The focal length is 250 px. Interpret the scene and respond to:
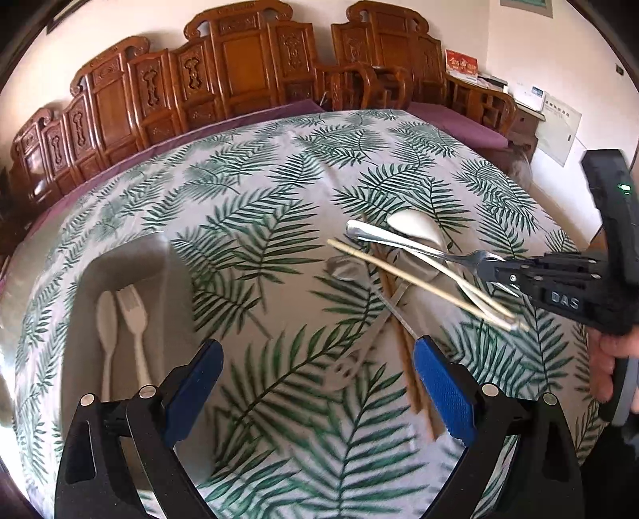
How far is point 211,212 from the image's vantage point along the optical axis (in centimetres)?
28.7

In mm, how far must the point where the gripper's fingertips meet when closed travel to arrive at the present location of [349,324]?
63

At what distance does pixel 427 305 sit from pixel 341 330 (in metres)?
0.078

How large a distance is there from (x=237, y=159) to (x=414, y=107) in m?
1.015

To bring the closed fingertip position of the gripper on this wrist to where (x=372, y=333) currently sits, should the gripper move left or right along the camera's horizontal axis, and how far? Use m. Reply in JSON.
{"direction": "right", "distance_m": 0.041}

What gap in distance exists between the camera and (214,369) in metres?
0.098

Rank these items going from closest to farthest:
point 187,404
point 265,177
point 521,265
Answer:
point 187,404 < point 521,265 < point 265,177

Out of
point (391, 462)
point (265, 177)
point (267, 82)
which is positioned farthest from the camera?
point (267, 82)

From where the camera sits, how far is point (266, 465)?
0.123 m

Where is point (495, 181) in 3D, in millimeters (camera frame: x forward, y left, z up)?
(328, -309, 159)

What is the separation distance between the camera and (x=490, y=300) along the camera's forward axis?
181 mm

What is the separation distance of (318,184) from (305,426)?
277 millimetres

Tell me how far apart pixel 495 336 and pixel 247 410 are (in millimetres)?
210

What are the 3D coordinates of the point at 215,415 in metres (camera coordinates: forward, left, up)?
(0.144, 0.075, -0.104)

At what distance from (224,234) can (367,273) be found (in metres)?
0.155

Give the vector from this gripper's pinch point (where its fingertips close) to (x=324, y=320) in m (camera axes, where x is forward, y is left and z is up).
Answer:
(0.061, -0.004, -0.004)

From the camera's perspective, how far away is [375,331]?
0.184m

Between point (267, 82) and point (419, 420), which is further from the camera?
point (267, 82)

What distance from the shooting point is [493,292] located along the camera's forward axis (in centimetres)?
19.7

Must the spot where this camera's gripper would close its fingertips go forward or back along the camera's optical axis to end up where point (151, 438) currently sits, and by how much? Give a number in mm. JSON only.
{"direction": "back", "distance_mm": 86}

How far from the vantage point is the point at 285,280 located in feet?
0.710

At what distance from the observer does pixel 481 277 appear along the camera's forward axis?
7.17 inches

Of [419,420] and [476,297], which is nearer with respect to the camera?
[419,420]

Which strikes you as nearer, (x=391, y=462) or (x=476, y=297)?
(x=391, y=462)

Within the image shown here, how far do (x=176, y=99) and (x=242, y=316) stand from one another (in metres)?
1.200

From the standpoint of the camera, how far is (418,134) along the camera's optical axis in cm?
44.1

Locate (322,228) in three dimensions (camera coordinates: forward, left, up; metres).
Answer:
(0.256, -0.004, 0.045)
